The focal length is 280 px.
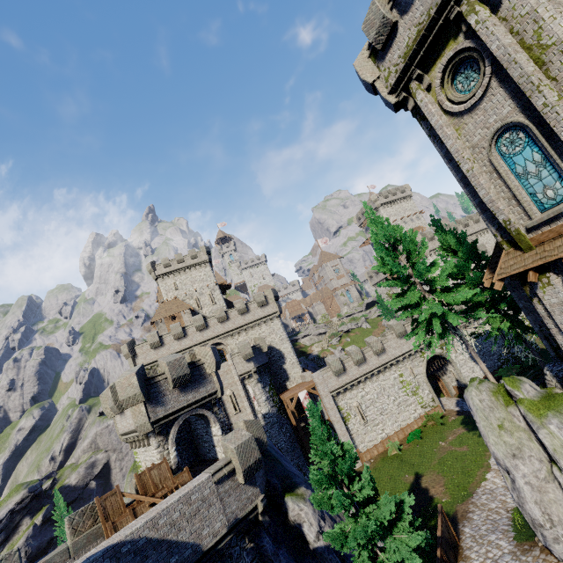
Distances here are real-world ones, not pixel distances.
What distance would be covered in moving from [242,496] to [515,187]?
63.8 feet

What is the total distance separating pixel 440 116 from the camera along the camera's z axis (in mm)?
13602

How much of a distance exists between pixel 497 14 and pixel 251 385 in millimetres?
34557

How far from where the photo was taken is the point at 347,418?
108 ft

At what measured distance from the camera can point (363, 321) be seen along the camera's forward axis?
71875 mm

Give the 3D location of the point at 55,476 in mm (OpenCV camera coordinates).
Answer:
(-49922, 43110, 62281)

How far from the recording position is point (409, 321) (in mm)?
37656

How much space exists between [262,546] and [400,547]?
22.3 feet

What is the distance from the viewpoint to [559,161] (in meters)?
10.4

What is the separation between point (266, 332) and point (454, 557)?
2867cm

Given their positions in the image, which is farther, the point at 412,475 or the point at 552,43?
the point at 412,475

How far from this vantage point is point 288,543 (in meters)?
15.2

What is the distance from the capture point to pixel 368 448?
3219cm

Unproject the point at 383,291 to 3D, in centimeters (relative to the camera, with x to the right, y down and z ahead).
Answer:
(2436, 243, 6750)

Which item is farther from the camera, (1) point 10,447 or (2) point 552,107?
(1) point 10,447

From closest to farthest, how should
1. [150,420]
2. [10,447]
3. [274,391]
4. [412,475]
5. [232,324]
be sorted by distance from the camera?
[150,420] < [412,475] < [274,391] < [232,324] < [10,447]

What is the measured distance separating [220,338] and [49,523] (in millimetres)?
52388

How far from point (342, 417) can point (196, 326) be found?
21.5 metres

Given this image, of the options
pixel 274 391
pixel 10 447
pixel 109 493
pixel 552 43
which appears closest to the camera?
pixel 552 43

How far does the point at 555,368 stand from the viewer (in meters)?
15.4

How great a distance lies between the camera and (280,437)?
108 feet

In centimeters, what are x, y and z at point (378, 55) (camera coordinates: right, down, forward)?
(528, -1226, 1530)

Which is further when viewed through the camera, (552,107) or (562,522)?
(562,522)
